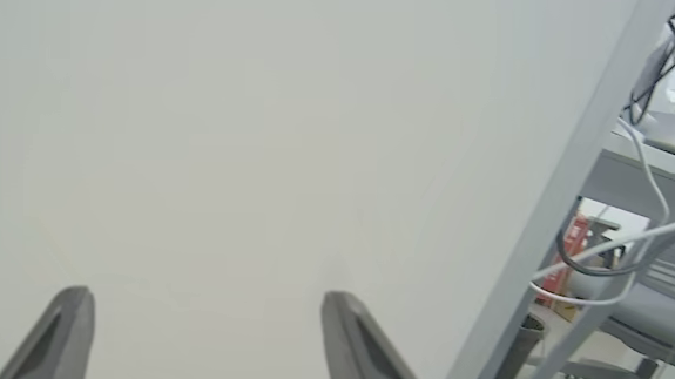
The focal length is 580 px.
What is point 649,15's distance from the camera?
0.501 metres

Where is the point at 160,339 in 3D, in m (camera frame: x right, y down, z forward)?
(-0.152, 0.132, 0.481)

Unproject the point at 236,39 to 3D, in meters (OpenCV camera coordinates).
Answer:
(-0.075, -0.112, 0.440)

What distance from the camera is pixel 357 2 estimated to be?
0.455 m

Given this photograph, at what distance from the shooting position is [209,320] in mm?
489

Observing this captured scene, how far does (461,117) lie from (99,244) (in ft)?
1.001

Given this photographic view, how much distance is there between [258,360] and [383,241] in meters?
0.152

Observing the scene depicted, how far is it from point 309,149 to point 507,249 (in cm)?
19.1

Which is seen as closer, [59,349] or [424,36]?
[59,349]

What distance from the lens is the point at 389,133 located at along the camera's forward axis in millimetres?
486

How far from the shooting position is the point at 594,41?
1.639ft

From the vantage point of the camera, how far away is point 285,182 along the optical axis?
47.6 cm

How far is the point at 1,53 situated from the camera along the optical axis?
398 mm

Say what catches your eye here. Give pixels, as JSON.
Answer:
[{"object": "chair", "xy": [669, 339]}]

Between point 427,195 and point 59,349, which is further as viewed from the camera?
point 427,195

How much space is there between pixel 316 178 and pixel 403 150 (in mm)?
71

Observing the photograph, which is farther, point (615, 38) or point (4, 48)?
point (615, 38)

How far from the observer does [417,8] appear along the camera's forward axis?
1.528 ft
